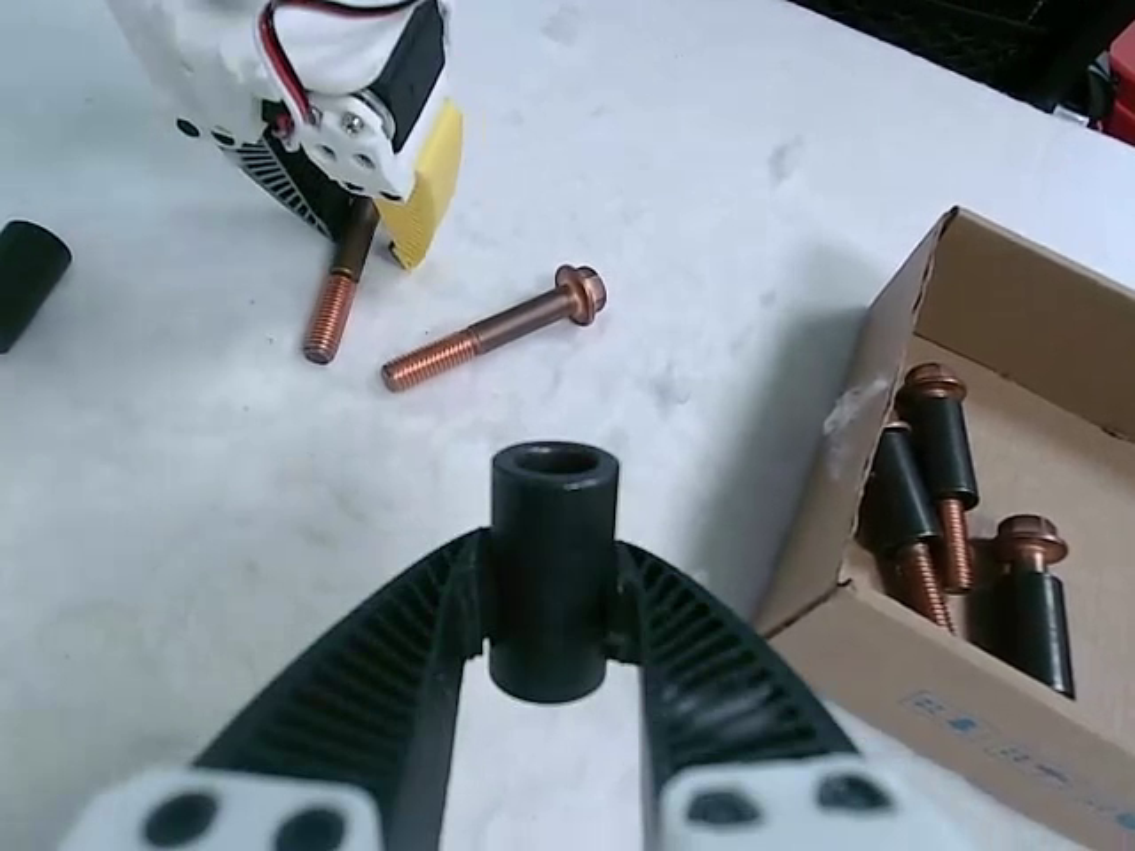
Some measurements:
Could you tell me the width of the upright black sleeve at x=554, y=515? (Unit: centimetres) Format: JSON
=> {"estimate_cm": 2.1}
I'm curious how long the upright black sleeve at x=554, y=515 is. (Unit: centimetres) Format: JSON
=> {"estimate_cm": 4.4}
